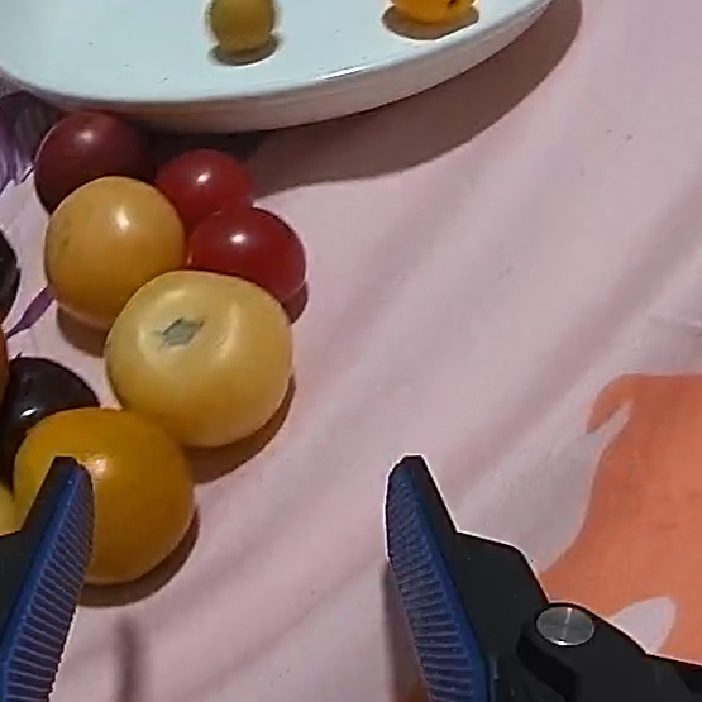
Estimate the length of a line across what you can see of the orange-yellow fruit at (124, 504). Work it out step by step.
True size ≈ 3.6 cm
Opposite edges: (53, 417), (168, 558)
Size in pixels = √((168 - 53)² + (558 - 417)²) = 182 px
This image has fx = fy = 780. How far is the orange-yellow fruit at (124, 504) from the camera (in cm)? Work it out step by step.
Distance from the camera = focal length × true size / size in pixels = 780 × 3.6 / 182 = 15.4 cm
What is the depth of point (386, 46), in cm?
27.7
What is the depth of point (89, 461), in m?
0.143
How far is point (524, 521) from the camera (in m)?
0.144
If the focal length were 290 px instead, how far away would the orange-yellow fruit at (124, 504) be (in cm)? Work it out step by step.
Distance from the camera = focal length × true size / size in pixels = 290 × 3.6 / 182 = 5.7 cm
